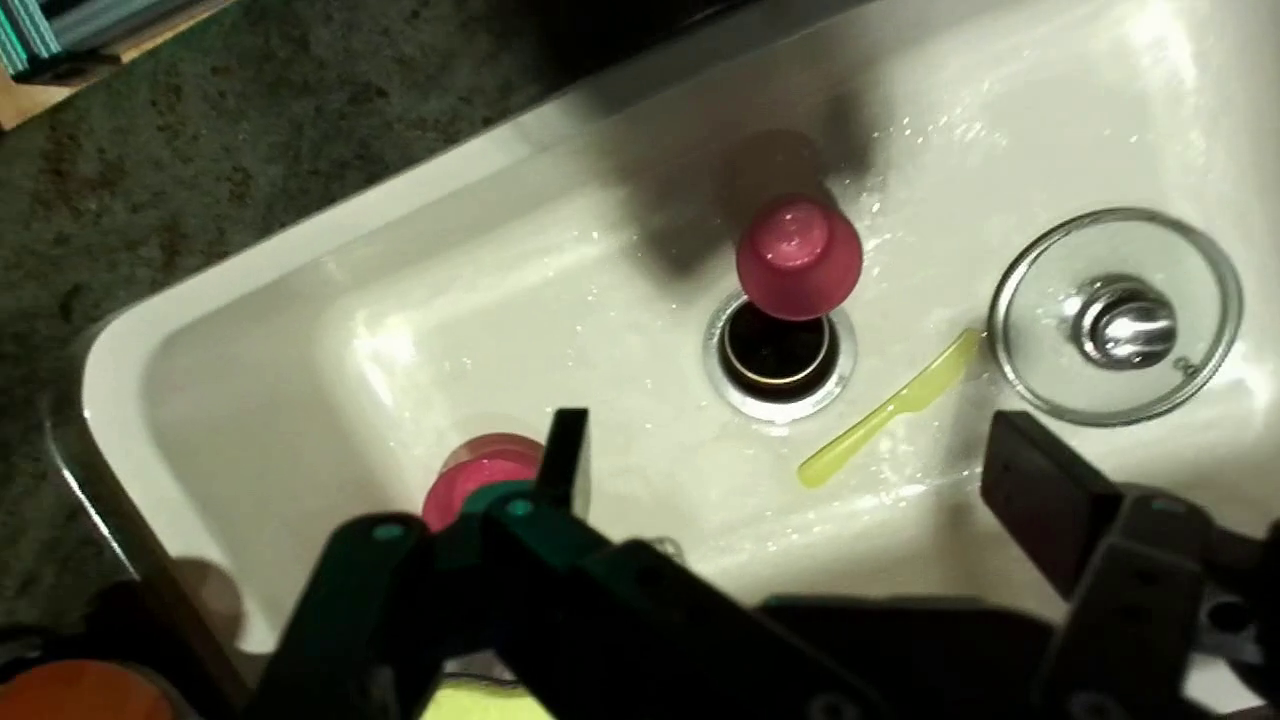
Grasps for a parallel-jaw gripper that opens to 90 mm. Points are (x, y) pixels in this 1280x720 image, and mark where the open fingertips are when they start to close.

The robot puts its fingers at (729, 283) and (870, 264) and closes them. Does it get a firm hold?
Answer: Yes

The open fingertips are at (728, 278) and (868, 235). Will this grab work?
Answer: Yes

